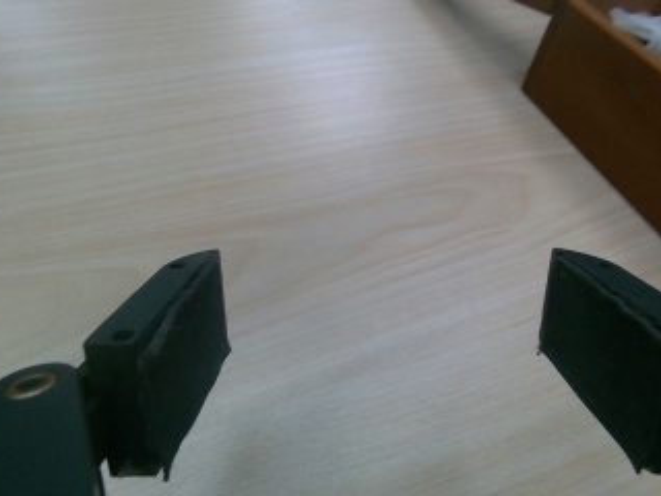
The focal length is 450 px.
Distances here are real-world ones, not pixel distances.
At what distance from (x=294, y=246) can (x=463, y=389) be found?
0.079 m

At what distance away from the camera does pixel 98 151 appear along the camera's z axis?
0.197m

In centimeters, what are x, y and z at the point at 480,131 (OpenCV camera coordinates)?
(7.5, -5.8, 22.2)

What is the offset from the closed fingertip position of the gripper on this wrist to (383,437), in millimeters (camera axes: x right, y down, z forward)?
(4, 49, 21)

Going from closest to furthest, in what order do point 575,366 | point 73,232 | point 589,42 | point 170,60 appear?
point 575,366
point 73,232
point 589,42
point 170,60

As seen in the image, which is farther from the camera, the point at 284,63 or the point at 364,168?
the point at 284,63

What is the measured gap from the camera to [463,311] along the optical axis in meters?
0.161

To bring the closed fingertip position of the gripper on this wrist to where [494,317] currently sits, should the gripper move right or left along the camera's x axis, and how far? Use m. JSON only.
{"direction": "right", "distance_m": 0.047}

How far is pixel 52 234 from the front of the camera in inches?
6.70

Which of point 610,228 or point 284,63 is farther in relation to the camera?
point 284,63

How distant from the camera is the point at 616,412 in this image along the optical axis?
0.243ft

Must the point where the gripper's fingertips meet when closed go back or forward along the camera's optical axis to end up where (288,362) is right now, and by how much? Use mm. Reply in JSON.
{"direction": "forward", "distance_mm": 33}

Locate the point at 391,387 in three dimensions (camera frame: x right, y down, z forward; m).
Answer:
(0.020, 0.045, 0.143)

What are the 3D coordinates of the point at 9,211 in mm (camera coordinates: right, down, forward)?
(-124, -14, 175)

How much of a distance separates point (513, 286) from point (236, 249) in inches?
4.17

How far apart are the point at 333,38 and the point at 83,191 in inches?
6.53

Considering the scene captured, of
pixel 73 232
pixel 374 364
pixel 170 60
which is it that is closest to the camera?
pixel 374 364

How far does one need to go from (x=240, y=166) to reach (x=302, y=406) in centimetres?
10.8

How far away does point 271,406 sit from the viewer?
0.138 metres

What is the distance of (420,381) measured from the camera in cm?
14.5

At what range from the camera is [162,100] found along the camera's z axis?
22.1 cm

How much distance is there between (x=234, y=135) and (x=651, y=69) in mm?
176

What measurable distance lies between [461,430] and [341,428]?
37 mm

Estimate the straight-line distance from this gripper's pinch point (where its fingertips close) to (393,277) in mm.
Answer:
56

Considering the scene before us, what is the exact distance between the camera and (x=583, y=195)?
199mm

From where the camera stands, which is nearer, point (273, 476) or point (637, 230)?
point (273, 476)

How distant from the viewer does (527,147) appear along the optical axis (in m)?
0.217
